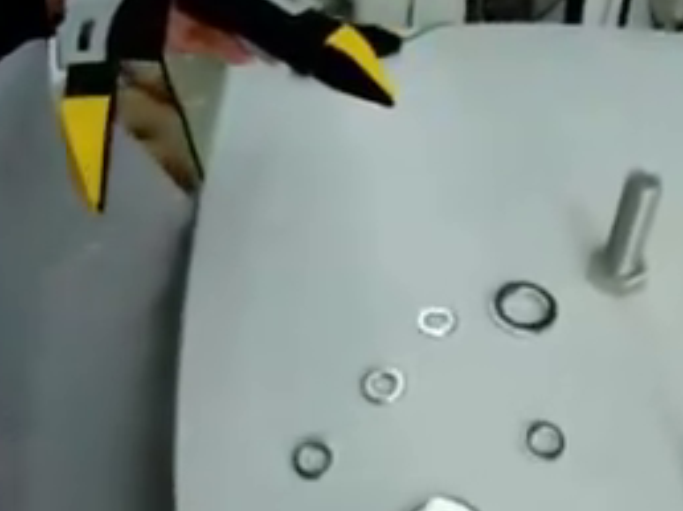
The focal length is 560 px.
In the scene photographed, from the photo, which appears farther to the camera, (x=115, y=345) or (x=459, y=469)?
(x=115, y=345)

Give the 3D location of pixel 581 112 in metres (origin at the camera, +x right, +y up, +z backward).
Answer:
(0.187, 0.123, -0.419)

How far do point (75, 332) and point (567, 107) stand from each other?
38.8 centimetres

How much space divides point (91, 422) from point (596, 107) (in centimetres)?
42.5

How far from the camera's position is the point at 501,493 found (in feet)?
0.647

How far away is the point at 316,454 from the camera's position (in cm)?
22.2

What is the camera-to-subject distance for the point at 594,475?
19.6 cm

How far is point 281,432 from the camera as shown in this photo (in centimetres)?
23.2

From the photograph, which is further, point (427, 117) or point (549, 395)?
point (427, 117)

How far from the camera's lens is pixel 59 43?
0.217 m

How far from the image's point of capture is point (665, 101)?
1.424 feet

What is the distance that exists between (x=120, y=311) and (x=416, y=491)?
0.572 feet

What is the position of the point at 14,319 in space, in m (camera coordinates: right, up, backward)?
(-0.143, -0.019, -0.214)

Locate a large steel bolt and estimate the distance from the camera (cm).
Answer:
(626, 234), 24.8 cm

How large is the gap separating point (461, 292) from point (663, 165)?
0.671 ft

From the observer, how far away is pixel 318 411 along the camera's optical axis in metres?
0.238

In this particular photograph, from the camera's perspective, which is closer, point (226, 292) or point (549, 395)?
point (549, 395)

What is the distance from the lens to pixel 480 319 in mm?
266
